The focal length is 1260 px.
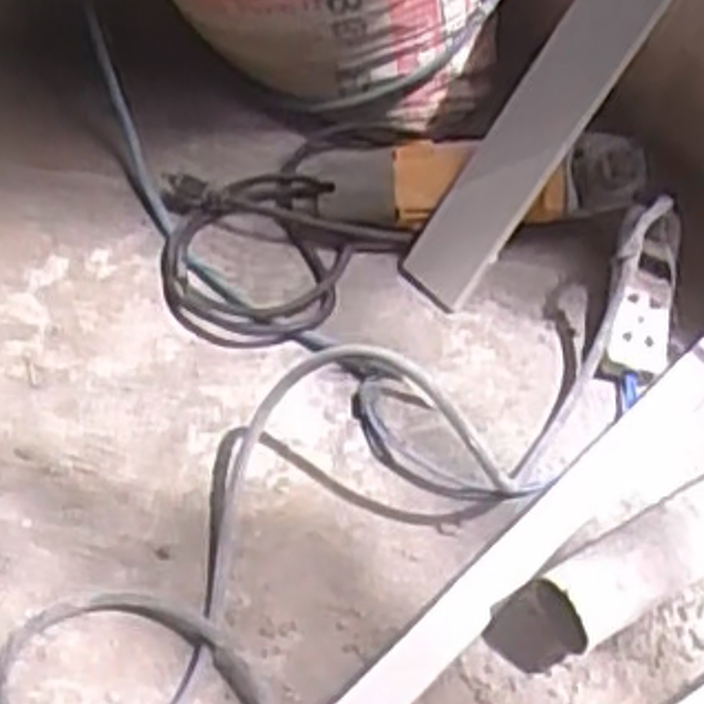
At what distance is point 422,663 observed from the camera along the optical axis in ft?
2.373

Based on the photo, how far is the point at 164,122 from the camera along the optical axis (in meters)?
1.012

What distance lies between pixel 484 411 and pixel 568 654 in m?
0.189

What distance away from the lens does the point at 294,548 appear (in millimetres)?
784

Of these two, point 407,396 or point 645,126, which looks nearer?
point 407,396

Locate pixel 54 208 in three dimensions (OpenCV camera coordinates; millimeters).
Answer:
(-229, -110, 956)

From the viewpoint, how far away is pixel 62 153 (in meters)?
0.978

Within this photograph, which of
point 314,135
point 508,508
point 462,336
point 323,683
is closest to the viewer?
point 323,683

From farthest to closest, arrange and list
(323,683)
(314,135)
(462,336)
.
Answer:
(314,135)
(462,336)
(323,683)

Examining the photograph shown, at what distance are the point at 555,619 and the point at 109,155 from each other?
0.507 m

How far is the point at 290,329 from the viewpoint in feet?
2.901

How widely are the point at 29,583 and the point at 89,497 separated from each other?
70 millimetres

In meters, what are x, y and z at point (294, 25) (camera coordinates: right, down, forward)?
(-0.042, -0.238, 0.916)

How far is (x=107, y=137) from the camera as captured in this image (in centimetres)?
98.4

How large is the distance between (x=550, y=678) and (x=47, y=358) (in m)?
0.398

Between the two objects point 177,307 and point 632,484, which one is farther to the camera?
point 177,307

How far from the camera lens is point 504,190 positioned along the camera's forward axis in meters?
0.882

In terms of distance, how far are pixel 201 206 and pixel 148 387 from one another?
0.162 m

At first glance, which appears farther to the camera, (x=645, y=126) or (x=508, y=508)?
(x=645, y=126)

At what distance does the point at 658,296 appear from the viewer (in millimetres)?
888

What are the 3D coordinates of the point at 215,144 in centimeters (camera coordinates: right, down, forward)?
(-11.1, -16.8, 101.5)

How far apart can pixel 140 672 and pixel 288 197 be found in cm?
37.8

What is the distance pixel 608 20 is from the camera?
823 mm
